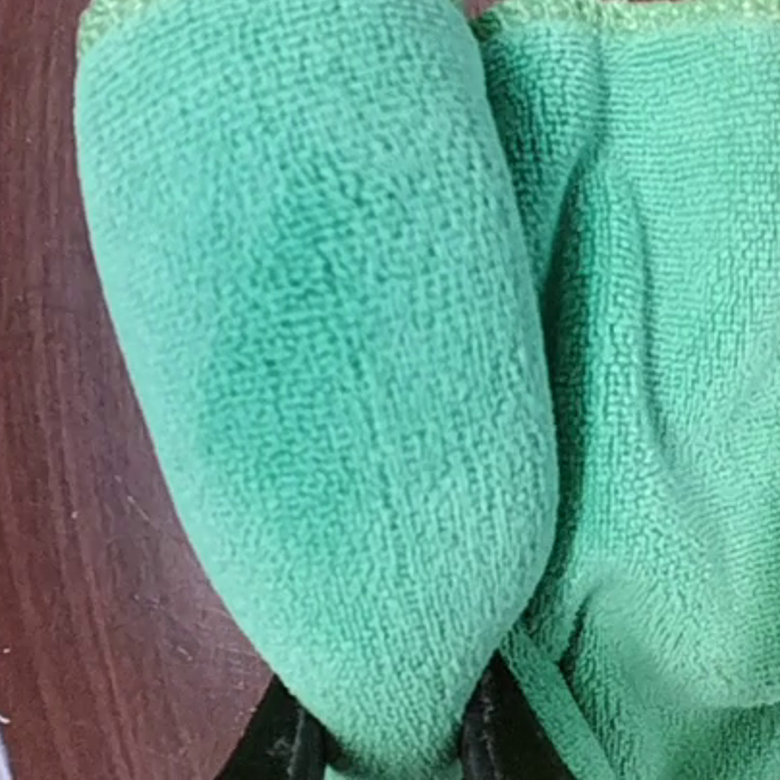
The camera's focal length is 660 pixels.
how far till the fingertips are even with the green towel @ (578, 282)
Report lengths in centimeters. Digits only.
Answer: 2.3
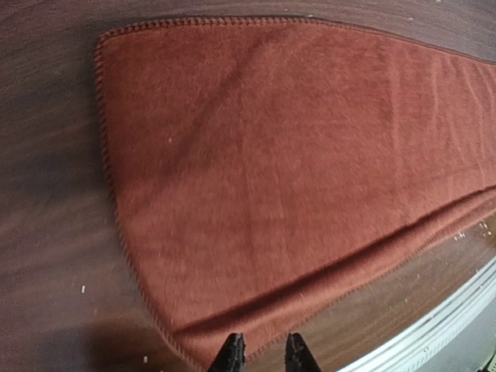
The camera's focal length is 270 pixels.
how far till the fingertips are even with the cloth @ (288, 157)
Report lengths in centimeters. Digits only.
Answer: 12.9
